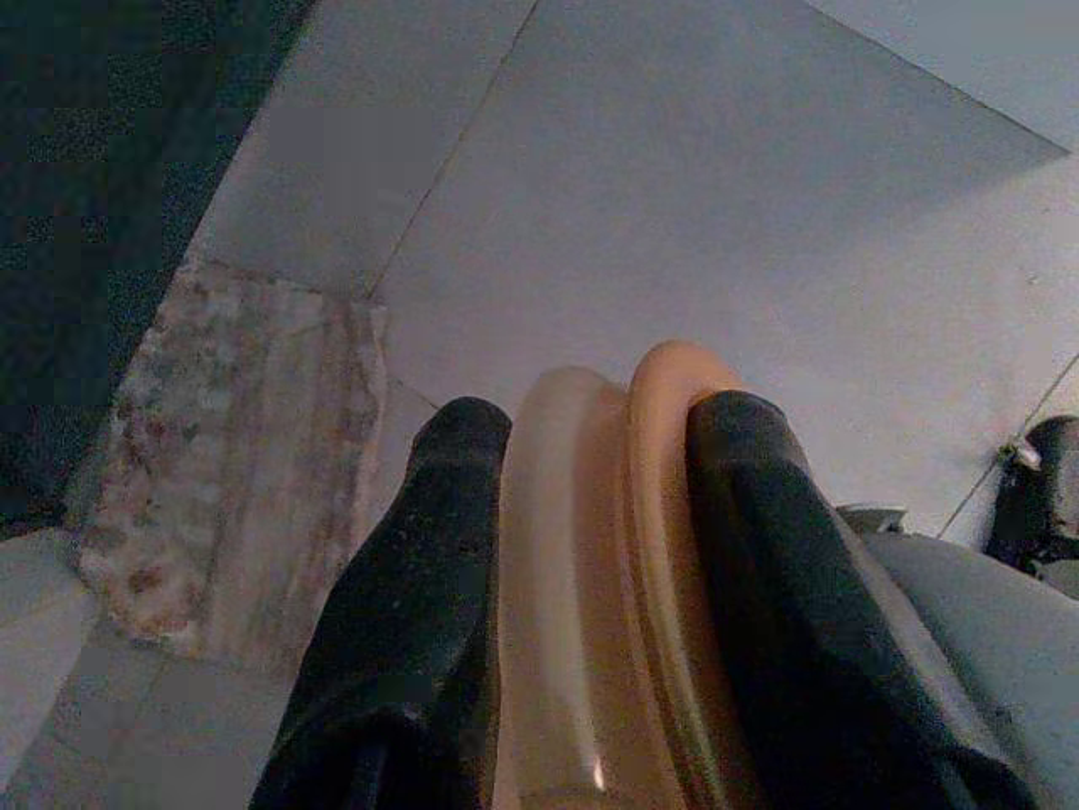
The physical length of the patterned rug comes to roughly forty-two centimetres.
The span of the patterned rug from edge to edge is twenty-eight centimetres.
